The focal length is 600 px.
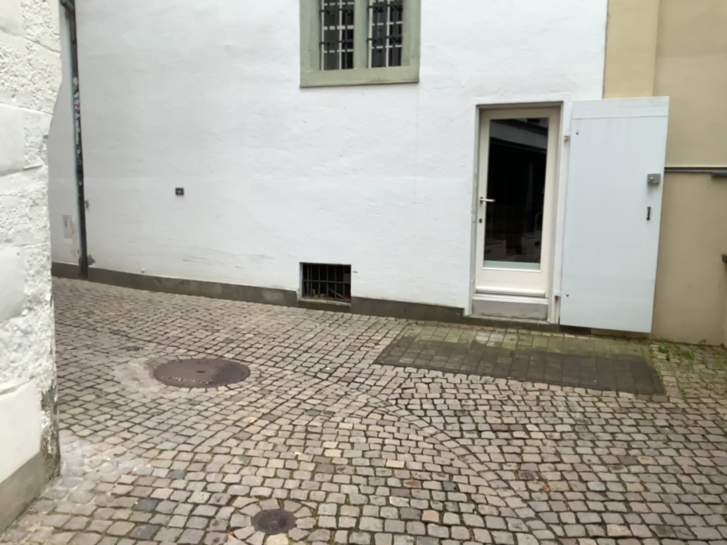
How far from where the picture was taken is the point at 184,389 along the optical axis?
4.24m

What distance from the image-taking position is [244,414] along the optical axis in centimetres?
386

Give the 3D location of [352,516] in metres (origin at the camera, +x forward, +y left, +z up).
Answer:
(2.73, 0.02, -1.11)

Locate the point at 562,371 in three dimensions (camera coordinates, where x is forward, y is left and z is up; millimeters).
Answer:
(4910, -1676, -811)

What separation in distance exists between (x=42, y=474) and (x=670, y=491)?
3.06 meters

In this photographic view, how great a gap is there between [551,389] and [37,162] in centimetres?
366

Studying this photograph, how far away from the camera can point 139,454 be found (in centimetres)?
319

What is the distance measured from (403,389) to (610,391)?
1521mm

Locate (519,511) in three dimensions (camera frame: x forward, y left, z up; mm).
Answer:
(2834, -766, -1126)

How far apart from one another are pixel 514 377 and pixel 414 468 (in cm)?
182

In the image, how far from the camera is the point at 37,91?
2629 millimetres

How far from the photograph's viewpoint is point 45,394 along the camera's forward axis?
113 inches

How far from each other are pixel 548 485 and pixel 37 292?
2.65m

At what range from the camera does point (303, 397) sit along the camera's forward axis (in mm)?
4250

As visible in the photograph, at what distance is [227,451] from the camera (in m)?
3.32

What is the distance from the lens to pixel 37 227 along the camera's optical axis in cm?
272

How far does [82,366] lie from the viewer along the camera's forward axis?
14.8 ft
